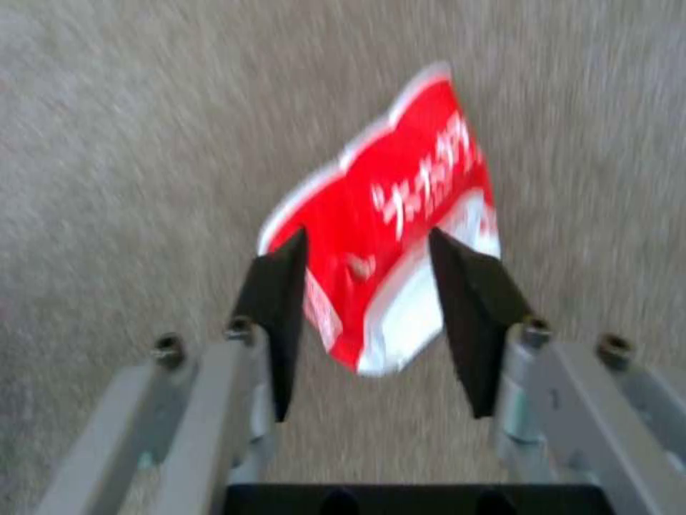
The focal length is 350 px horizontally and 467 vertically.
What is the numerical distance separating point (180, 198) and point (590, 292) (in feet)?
1.016

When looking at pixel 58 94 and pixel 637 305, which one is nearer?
pixel 637 305

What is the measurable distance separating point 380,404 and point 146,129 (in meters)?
0.252

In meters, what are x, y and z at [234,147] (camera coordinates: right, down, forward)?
(-0.086, -0.065, 0.277)

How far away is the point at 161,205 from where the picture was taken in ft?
0.913

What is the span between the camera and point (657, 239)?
0.237 m

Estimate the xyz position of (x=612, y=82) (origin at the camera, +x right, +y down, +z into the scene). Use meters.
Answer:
(0.201, -0.097, 0.253)

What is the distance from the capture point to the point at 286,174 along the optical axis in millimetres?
270

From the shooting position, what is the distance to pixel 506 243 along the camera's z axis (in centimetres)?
24.7

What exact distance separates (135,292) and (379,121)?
0.216 metres

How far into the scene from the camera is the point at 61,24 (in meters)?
0.310

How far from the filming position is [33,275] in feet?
0.927

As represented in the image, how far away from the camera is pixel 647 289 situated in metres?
0.234

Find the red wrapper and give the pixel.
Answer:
(390,236)

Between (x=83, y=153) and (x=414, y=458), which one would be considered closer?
(x=414, y=458)

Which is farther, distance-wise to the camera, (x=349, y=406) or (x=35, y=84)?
(x=35, y=84)

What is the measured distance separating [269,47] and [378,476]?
262 millimetres

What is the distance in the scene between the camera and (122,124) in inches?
11.46
